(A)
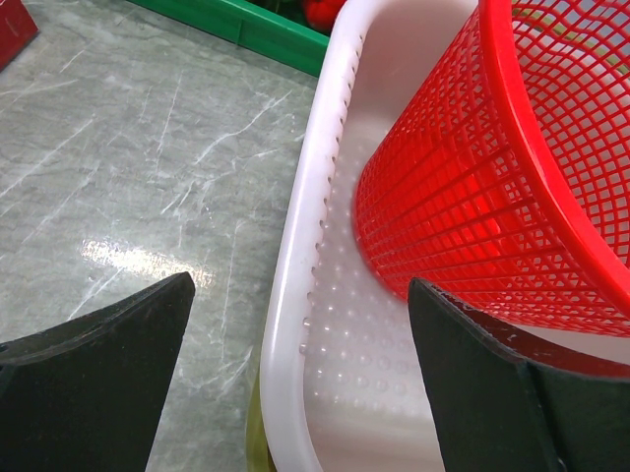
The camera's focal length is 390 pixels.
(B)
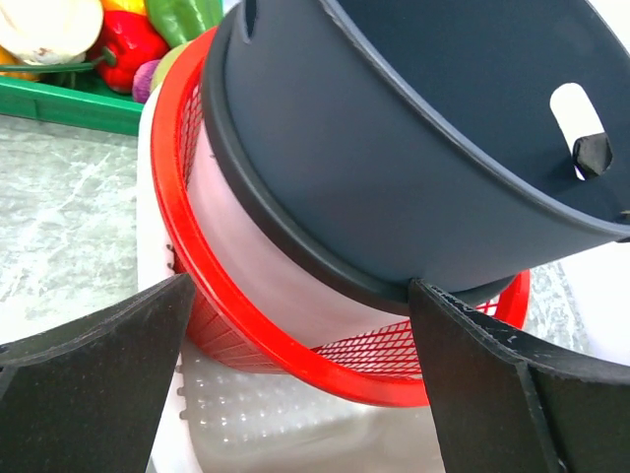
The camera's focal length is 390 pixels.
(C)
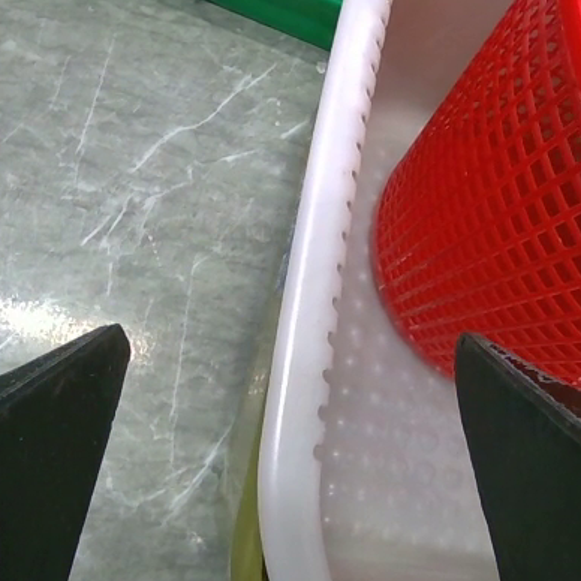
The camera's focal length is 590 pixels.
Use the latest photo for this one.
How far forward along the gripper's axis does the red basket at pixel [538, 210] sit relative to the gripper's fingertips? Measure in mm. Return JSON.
{"answer_mm": 60}
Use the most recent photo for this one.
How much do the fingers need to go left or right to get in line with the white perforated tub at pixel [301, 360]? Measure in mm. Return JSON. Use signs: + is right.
{"right_mm": 3}
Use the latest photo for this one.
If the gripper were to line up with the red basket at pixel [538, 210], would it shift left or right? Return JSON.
{"answer": "right"}
